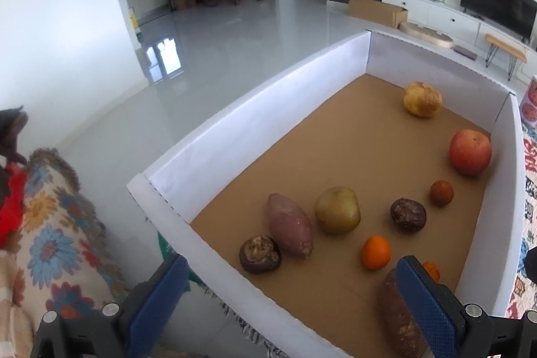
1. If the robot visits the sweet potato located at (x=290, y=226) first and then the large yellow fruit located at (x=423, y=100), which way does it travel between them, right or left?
right
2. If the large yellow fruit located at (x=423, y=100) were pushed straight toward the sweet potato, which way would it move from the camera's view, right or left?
left
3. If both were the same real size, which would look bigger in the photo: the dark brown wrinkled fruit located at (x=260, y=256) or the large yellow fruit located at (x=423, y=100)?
the dark brown wrinkled fruit
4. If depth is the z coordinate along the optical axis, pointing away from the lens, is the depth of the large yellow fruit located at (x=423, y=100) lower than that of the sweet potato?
no
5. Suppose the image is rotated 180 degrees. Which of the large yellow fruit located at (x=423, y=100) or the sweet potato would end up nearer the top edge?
the sweet potato
